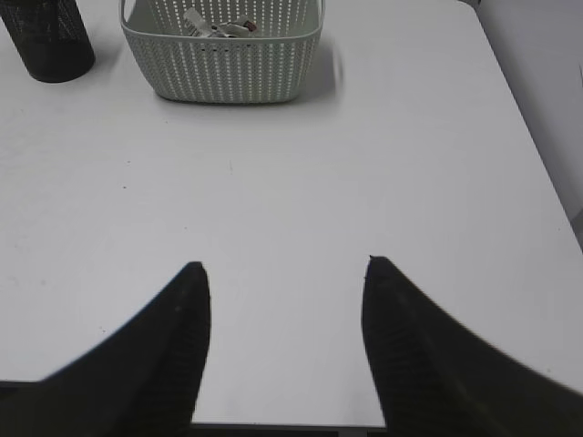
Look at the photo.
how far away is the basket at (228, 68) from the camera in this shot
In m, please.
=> About 0.453 m
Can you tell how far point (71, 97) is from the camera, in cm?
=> About 50.6 cm
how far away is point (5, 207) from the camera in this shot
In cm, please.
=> About 41.0 cm
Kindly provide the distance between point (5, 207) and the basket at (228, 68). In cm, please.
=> About 24.5 cm
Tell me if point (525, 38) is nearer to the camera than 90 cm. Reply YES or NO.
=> YES
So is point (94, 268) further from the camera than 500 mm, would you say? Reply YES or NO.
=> NO
